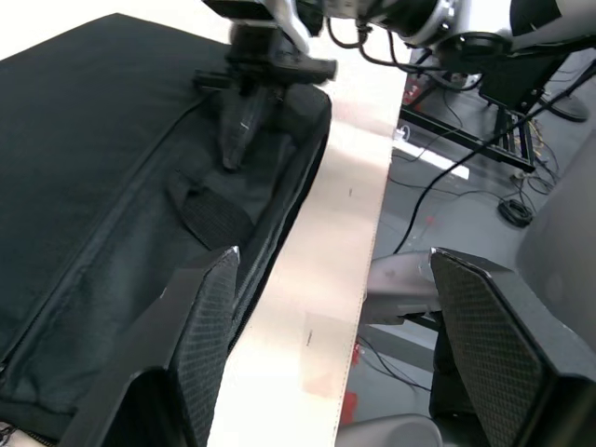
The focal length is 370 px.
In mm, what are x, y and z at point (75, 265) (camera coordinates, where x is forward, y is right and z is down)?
(209, -128, 25)

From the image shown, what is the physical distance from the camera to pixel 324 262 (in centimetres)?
28.7

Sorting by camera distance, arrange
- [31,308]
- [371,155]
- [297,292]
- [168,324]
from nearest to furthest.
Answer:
1. [168,324]
2. [31,308]
3. [297,292]
4. [371,155]

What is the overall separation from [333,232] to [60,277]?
7.71 inches

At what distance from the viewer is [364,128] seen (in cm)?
41.7

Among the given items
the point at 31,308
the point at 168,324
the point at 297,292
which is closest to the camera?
the point at 168,324

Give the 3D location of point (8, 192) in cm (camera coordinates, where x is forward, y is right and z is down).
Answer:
(23.6, -19.0, -2.0)

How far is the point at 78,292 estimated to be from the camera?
199 millimetres

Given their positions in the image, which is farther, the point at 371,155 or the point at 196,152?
the point at 371,155

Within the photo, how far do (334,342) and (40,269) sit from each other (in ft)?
0.605

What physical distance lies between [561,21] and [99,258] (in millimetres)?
410

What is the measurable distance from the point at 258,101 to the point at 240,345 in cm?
19.3

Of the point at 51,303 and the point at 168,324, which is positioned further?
the point at 51,303

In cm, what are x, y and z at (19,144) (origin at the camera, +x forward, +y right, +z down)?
(26.5, -20.6, -5.7)

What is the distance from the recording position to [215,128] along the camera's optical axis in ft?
0.979

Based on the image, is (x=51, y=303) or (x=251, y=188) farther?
(x=251, y=188)

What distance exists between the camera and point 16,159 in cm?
25.6

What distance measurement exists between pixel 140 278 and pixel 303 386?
4.61 inches

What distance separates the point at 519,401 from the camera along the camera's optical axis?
61 mm

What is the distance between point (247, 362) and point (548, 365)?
0.198 m

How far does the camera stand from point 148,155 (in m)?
0.267

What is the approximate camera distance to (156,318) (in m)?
0.065

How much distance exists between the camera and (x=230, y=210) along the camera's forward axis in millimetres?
256
